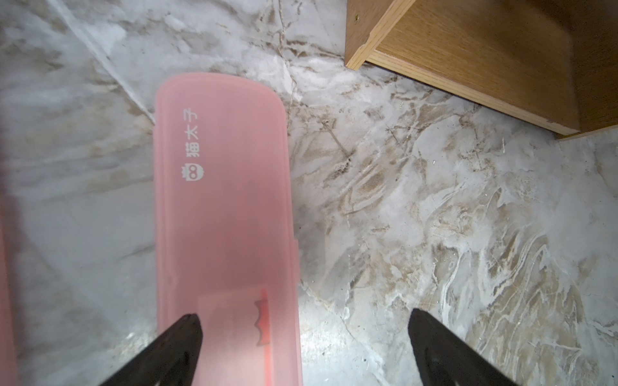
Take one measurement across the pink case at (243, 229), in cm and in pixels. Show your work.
Actual size: about 7.3 cm
Edges: (157, 231), (292, 228)
Apparent size = sqrt((292 - 157)^2 + (231 - 228)^2) = 135 px
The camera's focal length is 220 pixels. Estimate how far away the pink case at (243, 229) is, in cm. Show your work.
Depth = focal length * actual size / apparent size = 220 * 7.3 / 135 = 11.9 cm
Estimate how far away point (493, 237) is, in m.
0.225
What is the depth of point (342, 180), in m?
0.170
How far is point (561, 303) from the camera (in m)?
0.257
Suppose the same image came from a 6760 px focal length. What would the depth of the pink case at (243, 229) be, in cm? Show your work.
Depth = focal length * actual size / apparent size = 6760 * 7.3 / 135 = 365.5 cm
